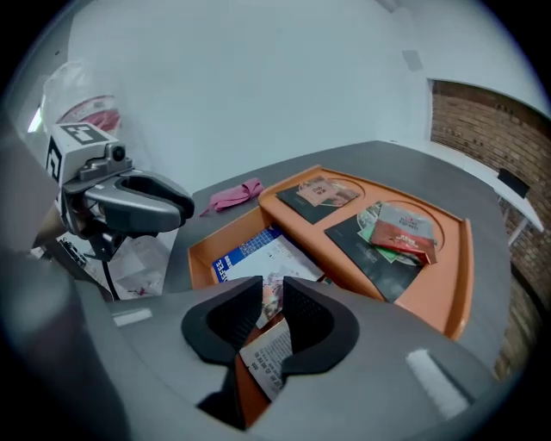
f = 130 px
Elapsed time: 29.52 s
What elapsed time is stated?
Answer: 29.52 seconds
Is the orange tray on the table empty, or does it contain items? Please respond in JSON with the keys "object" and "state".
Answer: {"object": "orange tray", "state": "contains items"}
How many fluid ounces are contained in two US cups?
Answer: 16 US fluid ounces
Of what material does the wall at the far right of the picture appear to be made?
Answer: The wall appears to be made of brick.
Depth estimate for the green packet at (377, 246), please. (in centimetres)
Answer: 9.0 centimeters.
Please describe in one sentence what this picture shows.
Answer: A wide-angle view from a gripper shows an orange tray holding several packets on a grey table, with another gripper device to the left and a brick wall in the background.
